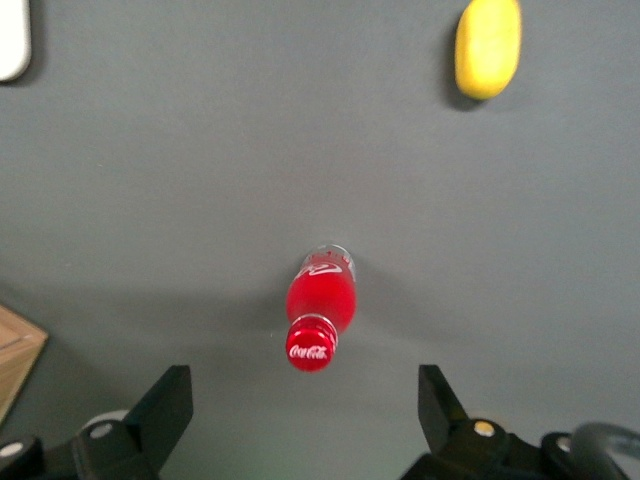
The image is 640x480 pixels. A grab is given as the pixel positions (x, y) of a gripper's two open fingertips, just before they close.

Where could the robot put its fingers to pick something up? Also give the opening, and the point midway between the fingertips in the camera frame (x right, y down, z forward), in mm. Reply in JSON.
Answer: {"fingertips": [[265, 324], [363, 329]], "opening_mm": 55, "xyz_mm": [-6, 49, 218]}

